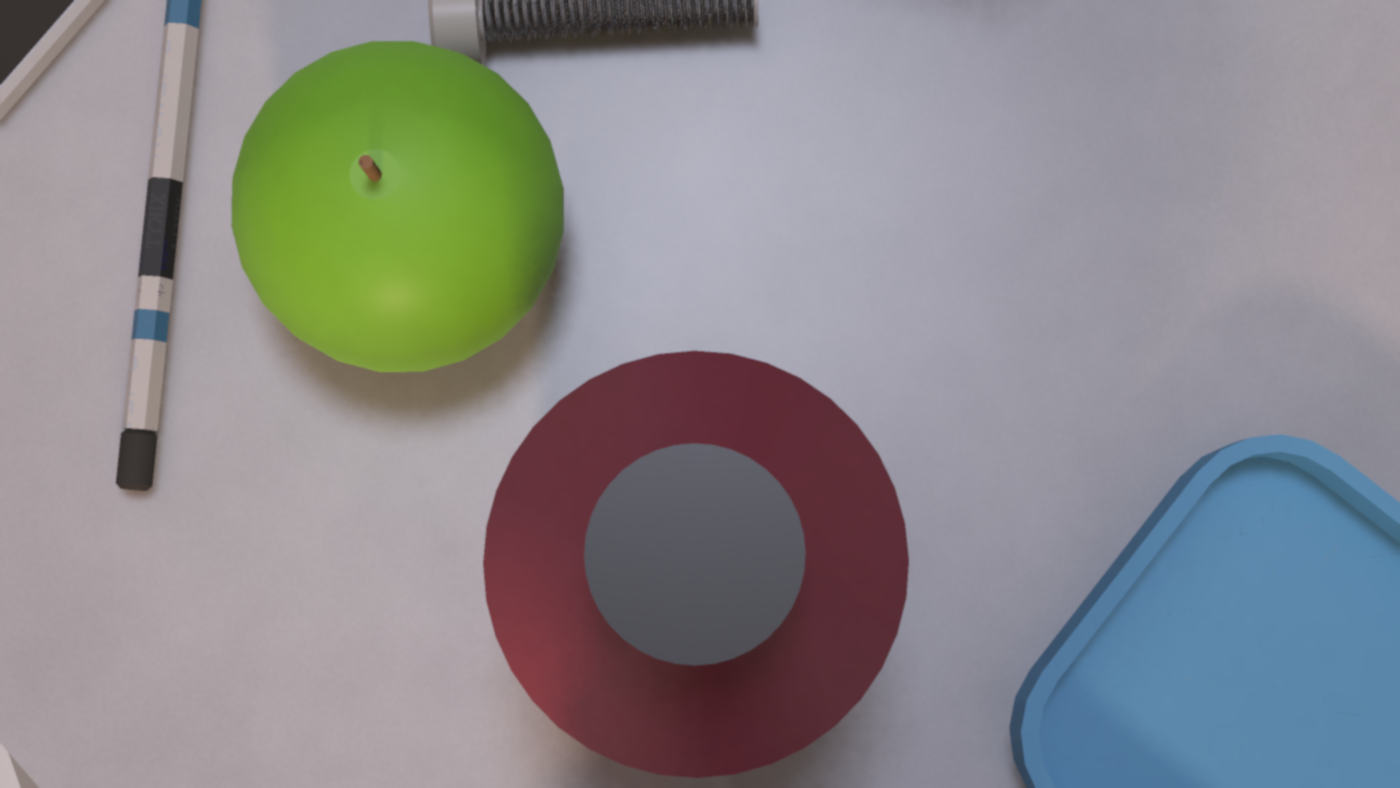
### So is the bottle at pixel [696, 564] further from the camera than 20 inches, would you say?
Nope.

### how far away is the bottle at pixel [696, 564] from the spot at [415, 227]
4.5 inches.

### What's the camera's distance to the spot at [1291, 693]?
16.0 inches.

